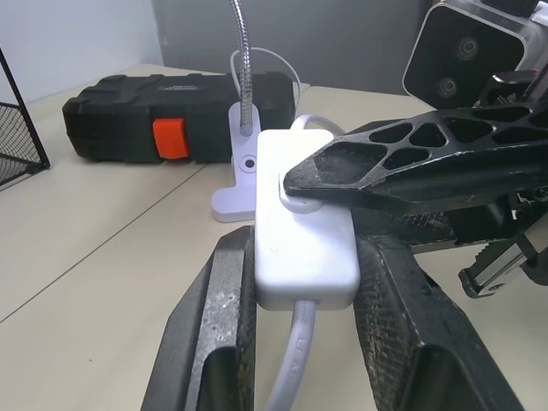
Could you estimate how far the switch @ (303,225) is from the camera (m)?
=> About 0.085 meters.
Could you estimate how far pixel (86,271) is from the camera (m)?
=> About 0.260 meters.
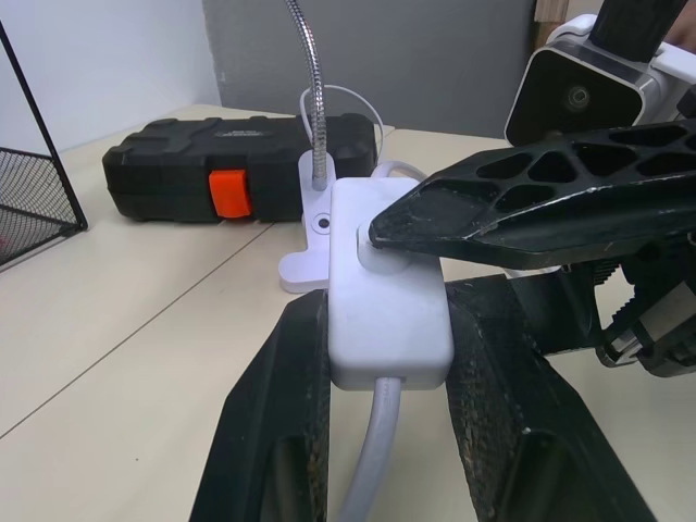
Could you estimate how far the switch @ (386,268) is from the camera (m)?
=> About 0.089 meters.
Could you estimate how far pixel (566,111) is from the camera (m)?
=> About 0.143 meters.
